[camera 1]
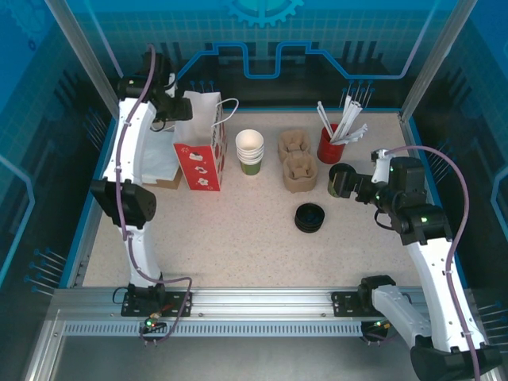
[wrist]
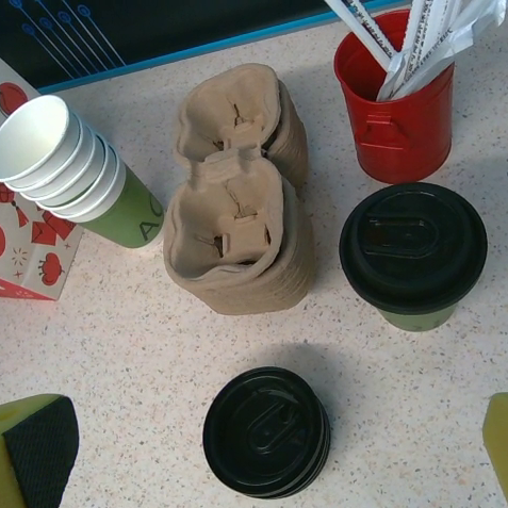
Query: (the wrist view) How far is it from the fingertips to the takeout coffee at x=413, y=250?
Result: 0.180 metres
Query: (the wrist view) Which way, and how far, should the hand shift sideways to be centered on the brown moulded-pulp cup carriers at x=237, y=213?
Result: left by 0.031 metres
